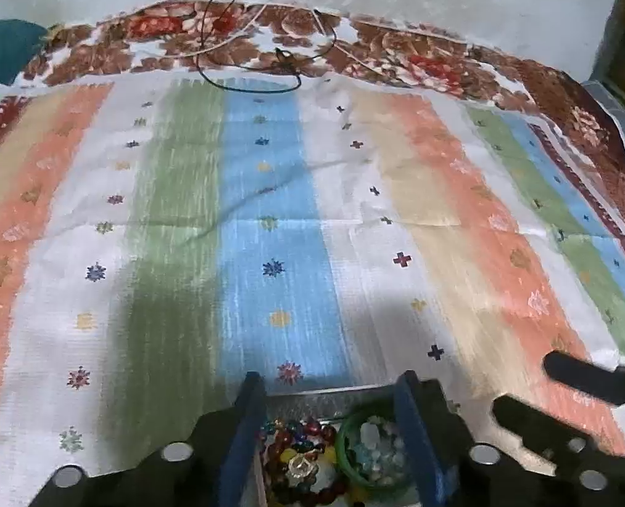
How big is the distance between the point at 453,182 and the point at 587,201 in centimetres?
37.9

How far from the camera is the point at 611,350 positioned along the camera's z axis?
382 mm

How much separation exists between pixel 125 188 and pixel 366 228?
30.0 centimetres

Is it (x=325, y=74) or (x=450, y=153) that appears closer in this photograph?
(x=450, y=153)

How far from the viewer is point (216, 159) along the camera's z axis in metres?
0.487

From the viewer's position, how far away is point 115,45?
0.680m

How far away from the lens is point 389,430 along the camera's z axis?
28.3cm

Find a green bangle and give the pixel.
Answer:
[373, 454]

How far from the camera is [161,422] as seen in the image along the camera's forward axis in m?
0.256

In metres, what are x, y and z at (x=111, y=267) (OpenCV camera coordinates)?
(-0.205, 0.010, 0.348)

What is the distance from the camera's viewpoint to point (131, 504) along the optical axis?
0.059 metres

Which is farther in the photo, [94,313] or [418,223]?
[418,223]

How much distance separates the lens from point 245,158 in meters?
0.499

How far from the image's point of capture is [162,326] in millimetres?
317

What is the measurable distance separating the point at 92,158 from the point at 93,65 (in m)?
0.357

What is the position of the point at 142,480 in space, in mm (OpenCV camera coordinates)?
(-38, 49, 66)

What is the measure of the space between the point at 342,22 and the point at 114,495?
0.997 metres

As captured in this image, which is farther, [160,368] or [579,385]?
[160,368]
